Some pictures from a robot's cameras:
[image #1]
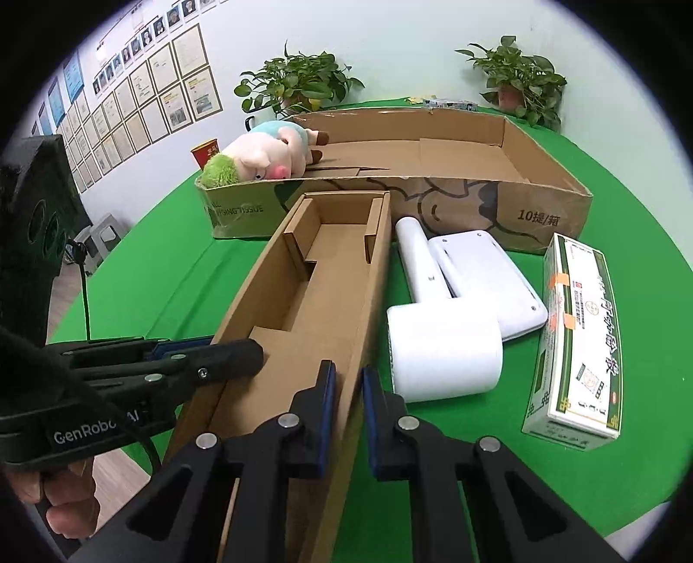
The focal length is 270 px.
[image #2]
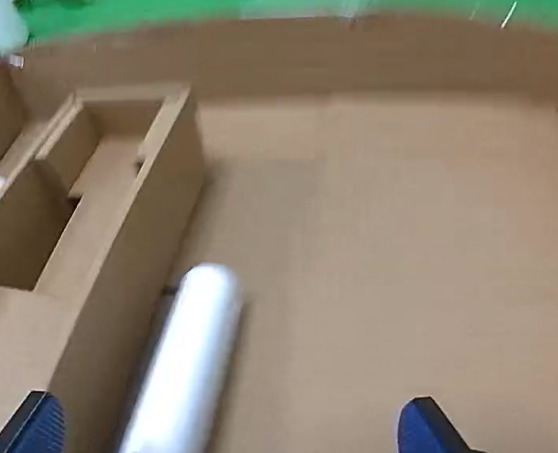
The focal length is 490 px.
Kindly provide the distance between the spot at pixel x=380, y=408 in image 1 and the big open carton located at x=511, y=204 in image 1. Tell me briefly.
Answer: They're about 0.206 m apart.
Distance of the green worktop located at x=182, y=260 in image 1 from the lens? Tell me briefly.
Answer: Maybe 0.299 m.
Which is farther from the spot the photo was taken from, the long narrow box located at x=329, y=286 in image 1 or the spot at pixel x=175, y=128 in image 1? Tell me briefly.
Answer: The spot at pixel x=175, y=128 in image 1 is further away.
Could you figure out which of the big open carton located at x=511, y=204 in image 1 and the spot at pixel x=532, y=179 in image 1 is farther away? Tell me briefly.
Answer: The spot at pixel x=532, y=179 in image 1, it's more distant.
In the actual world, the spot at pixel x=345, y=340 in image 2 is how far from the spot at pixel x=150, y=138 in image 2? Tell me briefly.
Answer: Somewhere around 0.137 m.
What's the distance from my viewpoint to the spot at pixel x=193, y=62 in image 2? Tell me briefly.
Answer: Looks like 0.340 m.
